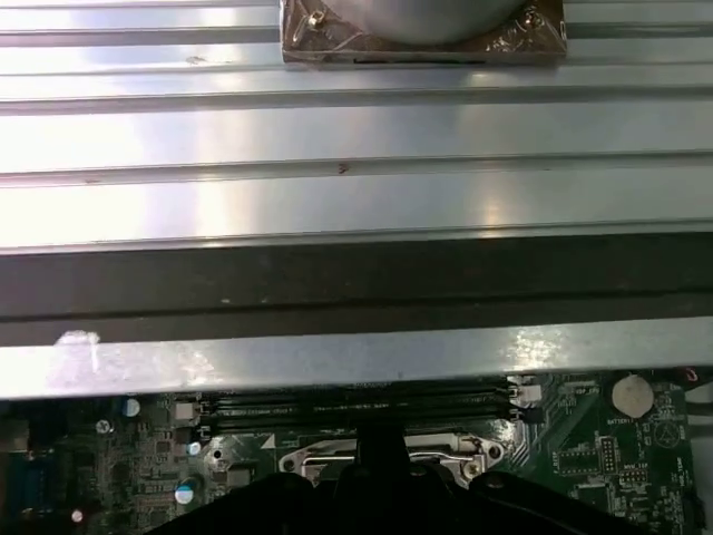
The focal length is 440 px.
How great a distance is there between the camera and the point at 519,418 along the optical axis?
0.633 ft

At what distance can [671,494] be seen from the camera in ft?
0.671

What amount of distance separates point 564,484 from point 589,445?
0.022 meters

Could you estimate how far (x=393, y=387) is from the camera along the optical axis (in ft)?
0.662

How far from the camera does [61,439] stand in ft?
0.638

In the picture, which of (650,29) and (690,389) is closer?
(690,389)

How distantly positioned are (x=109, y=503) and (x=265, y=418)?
77mm

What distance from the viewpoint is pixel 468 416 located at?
7.95 inches

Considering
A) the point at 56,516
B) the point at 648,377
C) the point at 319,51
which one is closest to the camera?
the point at 56,516

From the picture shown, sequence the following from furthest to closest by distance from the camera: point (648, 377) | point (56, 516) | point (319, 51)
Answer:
point (319, 51) → point (648, 377) → point (56, 516)

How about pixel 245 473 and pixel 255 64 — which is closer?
pixel 245 473

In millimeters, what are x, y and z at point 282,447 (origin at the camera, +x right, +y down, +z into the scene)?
(-32, 79, 198)

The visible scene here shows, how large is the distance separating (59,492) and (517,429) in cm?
20.6

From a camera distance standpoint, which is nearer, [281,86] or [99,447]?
[99,447]

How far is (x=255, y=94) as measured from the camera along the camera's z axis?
9.26 inches

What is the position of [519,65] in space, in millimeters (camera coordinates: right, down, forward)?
(93, -116, 246)

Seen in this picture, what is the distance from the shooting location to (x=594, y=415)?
207mm

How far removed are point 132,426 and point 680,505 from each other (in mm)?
255

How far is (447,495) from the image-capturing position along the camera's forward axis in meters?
0.101

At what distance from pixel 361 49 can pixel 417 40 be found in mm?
30

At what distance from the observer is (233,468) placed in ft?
0.634

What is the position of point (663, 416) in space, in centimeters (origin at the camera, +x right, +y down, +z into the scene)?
(14.8, 6.9, 20.8)
